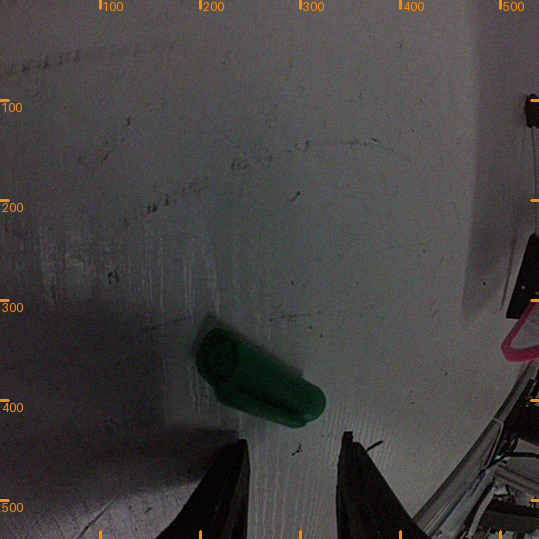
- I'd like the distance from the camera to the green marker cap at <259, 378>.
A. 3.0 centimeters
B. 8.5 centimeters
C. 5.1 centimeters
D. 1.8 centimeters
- B.
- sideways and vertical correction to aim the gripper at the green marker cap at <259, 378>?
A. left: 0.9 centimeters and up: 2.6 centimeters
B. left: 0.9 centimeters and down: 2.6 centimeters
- A.
